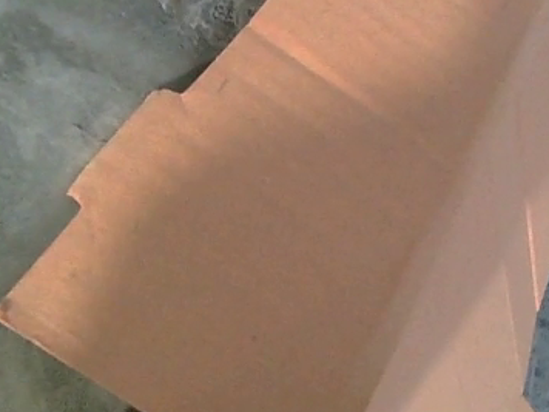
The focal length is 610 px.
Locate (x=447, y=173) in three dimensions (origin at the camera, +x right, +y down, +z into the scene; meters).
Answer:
(0.027, -0.005, 0.093)

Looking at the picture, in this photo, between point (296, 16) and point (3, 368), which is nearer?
point (3, 368)

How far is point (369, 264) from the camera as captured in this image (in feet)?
0.28

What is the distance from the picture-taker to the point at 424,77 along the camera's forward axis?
0.10m

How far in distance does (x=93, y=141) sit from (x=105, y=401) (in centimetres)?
3.6

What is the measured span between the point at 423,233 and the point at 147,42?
47 mm

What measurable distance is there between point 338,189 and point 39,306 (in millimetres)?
41

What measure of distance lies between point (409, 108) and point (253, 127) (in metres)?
0.03

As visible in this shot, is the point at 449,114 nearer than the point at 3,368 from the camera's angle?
No

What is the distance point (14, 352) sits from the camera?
0.241ft

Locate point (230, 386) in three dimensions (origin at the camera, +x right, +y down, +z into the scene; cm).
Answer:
(-0.5, 2.2, 7.4)

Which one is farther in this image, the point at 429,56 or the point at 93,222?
the point at 429,56

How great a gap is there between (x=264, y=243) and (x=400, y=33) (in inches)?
1.71

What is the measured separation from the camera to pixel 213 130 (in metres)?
0.08

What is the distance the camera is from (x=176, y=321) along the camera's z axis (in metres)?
0.07

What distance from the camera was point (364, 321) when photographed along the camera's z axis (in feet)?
0.27

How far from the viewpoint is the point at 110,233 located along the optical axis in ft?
0.25

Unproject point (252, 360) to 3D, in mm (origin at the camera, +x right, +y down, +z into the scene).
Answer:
(-3, 19, 76)

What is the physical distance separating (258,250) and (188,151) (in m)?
0.02

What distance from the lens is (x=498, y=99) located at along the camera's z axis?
0.10m

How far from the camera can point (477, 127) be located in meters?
0.10
